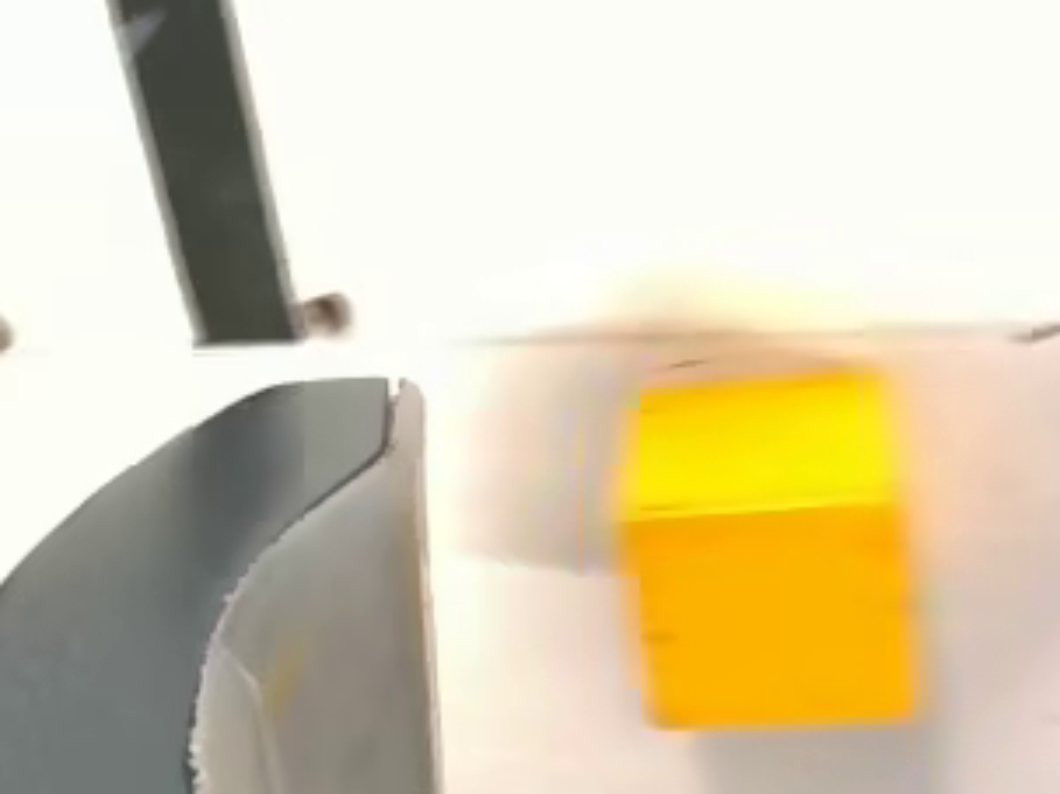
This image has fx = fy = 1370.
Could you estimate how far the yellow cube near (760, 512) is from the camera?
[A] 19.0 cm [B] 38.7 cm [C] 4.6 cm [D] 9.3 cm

A

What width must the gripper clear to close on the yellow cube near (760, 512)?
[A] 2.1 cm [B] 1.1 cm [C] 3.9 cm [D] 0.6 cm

C

